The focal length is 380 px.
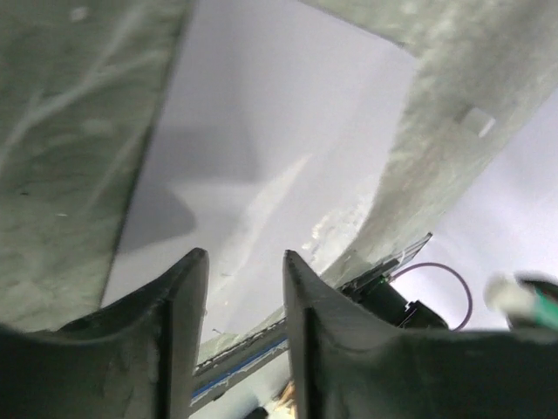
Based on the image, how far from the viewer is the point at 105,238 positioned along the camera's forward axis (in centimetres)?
12.9

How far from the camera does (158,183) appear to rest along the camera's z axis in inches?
5.05

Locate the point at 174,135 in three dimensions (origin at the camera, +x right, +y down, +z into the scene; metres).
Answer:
(-0.034, -0.024, 0.119)

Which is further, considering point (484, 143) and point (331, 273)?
point (484, 143)

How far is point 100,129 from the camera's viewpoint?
3.89 inches

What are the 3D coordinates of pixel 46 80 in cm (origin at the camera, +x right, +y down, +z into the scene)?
(-5.2, -2.9, 8.1)

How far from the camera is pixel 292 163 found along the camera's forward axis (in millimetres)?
184

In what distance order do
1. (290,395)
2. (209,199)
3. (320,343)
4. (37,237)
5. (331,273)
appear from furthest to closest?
(290,395) > (331,273) > (209,199) > (37,237) > (320,343)

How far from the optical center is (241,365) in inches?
15.59

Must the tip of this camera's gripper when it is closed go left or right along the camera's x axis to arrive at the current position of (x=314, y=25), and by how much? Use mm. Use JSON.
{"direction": "right", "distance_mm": 26}

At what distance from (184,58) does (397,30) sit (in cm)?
11.1

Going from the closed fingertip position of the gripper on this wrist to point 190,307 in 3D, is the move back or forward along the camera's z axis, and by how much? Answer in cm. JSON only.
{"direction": "back", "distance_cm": 3.5}

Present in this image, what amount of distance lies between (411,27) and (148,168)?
138mm

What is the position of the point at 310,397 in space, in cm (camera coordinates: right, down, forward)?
(0.6, 3.7, 7.5)

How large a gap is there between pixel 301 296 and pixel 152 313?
0.119 feet

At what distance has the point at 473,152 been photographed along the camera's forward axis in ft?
1.672

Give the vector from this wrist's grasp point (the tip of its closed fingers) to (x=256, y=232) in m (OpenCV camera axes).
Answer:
(0.001, -0.006, 0.059)

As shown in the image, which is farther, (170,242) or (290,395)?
(290,395)

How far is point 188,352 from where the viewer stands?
0.111 m

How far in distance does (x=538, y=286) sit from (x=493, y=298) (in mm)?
22

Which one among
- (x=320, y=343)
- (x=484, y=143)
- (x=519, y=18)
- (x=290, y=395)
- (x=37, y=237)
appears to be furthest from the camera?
(x=290, y=395)

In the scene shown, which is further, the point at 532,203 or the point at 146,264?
the point at 532,203

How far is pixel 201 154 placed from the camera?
13.4cm

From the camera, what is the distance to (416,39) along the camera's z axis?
0.189m

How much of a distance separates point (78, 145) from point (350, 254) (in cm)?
34.2

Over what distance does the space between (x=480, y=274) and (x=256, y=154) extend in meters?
0.777

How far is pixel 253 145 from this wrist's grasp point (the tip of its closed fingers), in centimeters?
4.4
